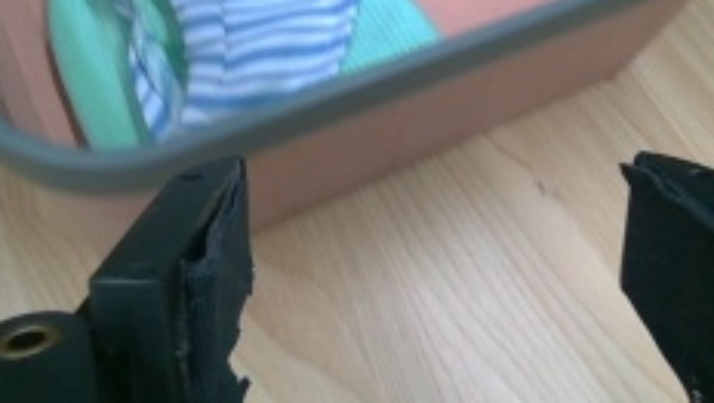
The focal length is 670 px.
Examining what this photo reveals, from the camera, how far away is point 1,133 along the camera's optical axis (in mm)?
143

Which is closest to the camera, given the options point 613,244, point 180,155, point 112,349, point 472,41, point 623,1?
point 112,349

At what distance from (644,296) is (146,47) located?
19.7cm

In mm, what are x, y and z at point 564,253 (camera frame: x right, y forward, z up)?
(78, 249, -19)

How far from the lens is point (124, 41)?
25.0 centimetres

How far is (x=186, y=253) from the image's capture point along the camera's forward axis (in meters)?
0.07

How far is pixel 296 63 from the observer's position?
0.24 meters

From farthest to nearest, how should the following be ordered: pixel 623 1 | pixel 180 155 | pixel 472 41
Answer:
pixel 623 1, pixel 472 41, pixel 180 155

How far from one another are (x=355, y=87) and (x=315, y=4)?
3.69 inches

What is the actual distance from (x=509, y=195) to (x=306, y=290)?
86 mm

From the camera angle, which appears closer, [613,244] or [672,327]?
[672,327]

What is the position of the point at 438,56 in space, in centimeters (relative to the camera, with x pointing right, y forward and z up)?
(2.2, 17.3, 3.8)

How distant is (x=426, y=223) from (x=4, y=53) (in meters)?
0.17

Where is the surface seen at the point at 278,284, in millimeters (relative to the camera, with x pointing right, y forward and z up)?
(-26, 231, -28)

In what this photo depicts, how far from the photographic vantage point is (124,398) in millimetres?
71

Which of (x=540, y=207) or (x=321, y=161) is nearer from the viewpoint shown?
(x=321, y=161)

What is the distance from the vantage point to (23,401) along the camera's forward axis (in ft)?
0.20

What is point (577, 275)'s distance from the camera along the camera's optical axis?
0.25m

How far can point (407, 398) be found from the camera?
0.722 ft

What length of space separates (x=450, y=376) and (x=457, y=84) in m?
0.10

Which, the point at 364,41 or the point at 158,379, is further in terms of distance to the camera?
the point at 364,41

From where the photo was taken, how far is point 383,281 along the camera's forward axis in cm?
23.6

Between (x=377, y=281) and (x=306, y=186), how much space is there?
0.04 metres
